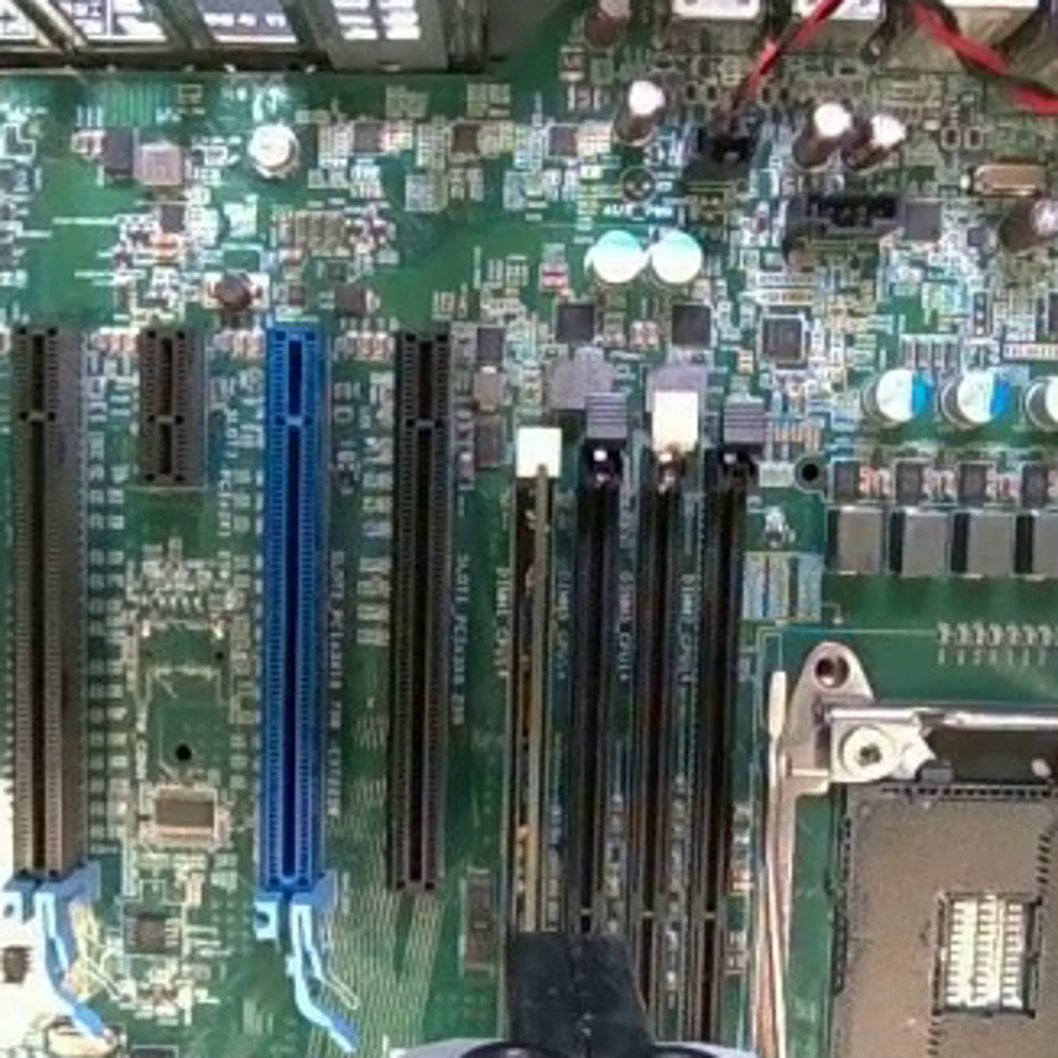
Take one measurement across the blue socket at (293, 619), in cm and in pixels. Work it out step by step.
True size ≈ 9.1 cm
Endpoints: (289, 897), (298, 326)
Size in pixels = √((298 - 289)² + (897 - 326)²) = 571 px
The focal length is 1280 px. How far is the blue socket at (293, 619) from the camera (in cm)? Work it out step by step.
Depth = focal length × true size / size in pixels = 1280 × 9.1 / 571 = 20.4 cm
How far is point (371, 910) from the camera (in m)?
0.215
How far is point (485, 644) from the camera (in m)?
0.210
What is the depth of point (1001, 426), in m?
0.205
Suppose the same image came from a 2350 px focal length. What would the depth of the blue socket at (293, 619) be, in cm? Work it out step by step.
Depth = focal length × true size / size in pixels = 2350 × 9.1 / 571 = 37.5 cm
